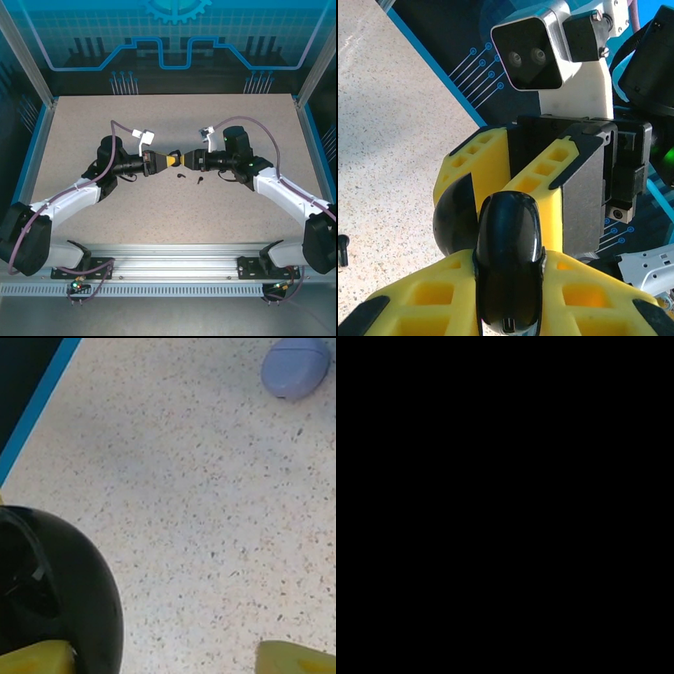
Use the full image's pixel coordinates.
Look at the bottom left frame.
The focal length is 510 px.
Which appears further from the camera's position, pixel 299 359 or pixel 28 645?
pixel 299 359

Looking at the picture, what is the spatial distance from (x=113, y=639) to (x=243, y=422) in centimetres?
31.9

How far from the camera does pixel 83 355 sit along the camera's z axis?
627 mm

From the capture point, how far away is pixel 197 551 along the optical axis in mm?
383

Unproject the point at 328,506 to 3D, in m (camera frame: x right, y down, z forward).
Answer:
(0.099, 0.000, 0.317)

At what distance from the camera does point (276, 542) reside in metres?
0.336

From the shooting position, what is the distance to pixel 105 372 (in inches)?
22.52

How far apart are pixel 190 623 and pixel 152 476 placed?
0.141 m

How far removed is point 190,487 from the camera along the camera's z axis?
0.411 metres

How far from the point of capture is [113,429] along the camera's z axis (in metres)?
0.522

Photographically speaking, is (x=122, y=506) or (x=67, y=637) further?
(x=122, y=506)

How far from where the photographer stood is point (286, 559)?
32.7 centimetres

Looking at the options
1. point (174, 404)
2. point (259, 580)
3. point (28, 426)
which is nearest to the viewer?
point (259, 580)

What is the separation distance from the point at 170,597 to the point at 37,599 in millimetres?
304

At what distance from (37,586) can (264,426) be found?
1.020ft

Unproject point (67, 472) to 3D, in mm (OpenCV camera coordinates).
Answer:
(-111, -38, 560)

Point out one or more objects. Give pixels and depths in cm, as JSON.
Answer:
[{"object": "lavender round case", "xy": [295, 366], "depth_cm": 34.4}]

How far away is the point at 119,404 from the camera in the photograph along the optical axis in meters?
0.527
